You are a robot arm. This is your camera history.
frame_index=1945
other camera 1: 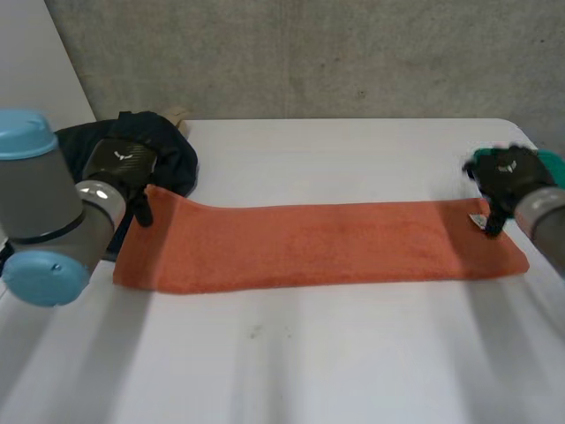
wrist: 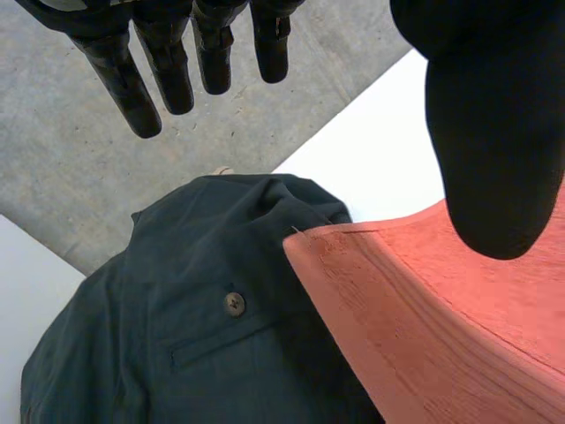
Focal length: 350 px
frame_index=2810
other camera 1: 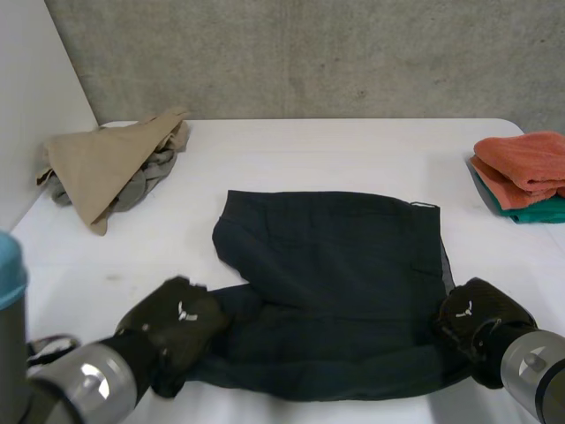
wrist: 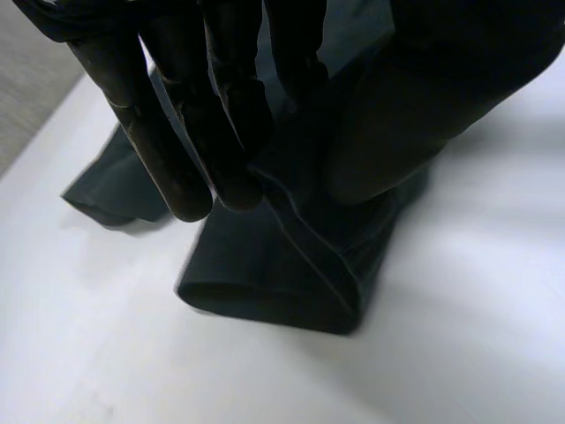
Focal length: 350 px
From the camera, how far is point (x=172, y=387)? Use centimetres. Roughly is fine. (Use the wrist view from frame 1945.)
The depth is 22 centimetres.

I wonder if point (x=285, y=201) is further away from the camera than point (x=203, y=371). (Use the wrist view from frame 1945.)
Yes

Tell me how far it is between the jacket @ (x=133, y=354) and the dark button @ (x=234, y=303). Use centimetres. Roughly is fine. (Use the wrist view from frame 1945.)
Looks like 8 centimetres.

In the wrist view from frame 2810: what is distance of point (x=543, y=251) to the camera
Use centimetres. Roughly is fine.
Roughly 18 centimetres from the viewpoint.

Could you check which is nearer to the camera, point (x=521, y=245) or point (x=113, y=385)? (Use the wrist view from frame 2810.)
Point (x=521, y=245) is nearer the lens.

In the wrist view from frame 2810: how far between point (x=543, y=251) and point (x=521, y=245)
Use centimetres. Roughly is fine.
Around 1 centimetre.

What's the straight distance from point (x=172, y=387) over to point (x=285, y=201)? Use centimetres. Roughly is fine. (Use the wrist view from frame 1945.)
About 15 centimetres, straight-line.

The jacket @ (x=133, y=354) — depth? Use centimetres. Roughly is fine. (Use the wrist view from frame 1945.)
I'd say 24 centimetres.

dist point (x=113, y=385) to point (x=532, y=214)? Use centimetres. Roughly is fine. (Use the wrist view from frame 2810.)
approx 31 centimetres

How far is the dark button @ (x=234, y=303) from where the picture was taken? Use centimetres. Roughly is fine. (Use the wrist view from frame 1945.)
23 centimetres or so.

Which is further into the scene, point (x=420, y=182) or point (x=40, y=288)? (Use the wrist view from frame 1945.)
It's point (x=40, y=288).

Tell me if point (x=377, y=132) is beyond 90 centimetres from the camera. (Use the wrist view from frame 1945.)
No

